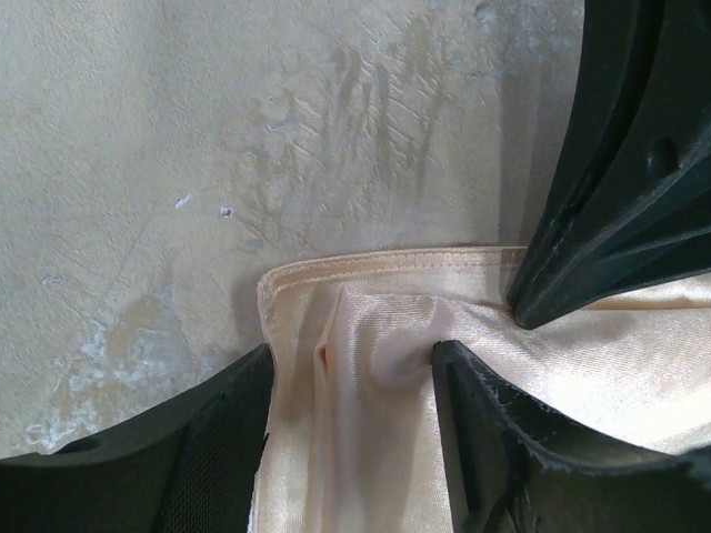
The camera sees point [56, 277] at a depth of 5.8 inches.
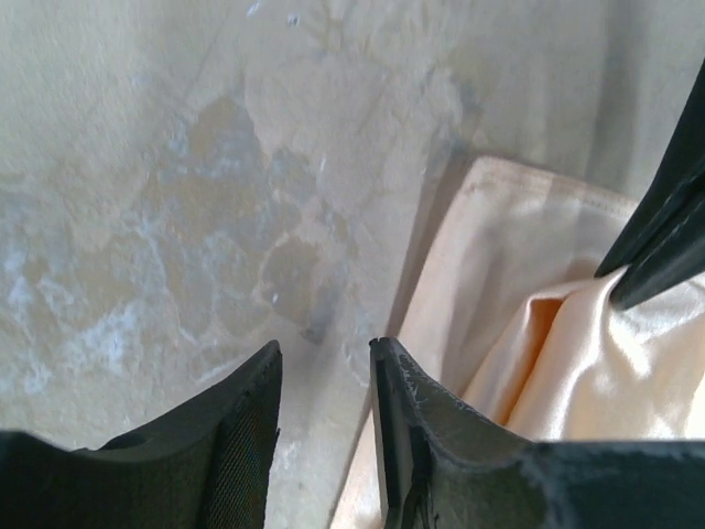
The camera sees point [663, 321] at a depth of 6.5 inches.
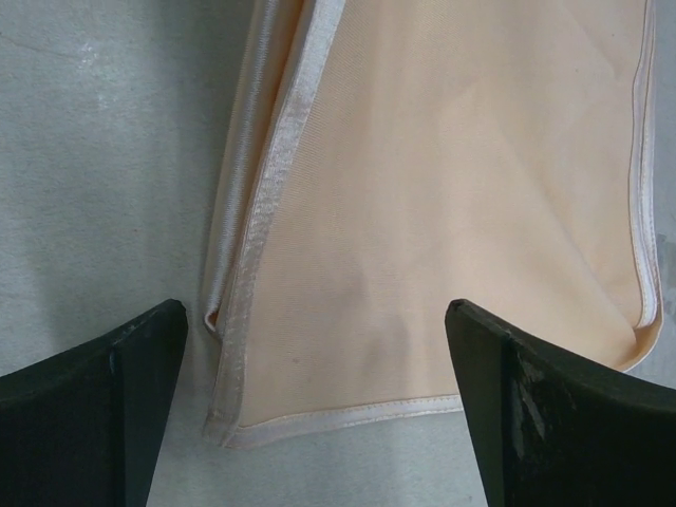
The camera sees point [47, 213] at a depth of 5.2 inches.
